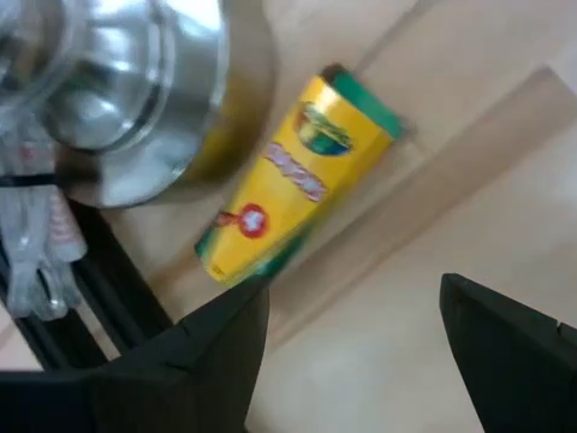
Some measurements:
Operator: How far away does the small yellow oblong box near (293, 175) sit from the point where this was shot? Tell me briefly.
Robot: Maybe 15.7 centimetres.
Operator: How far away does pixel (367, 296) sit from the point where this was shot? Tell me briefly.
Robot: Maybe 16.7 centimetres.
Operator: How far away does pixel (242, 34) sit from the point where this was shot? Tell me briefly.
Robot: Maybe 15.5 centimetres.
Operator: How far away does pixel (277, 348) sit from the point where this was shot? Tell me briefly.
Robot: Maybe 18.8 centimetres.
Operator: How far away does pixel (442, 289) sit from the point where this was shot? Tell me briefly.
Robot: Maybe 10.4 centimetres.
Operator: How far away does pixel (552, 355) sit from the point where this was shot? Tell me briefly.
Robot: Maybe 6.0 centimetres.
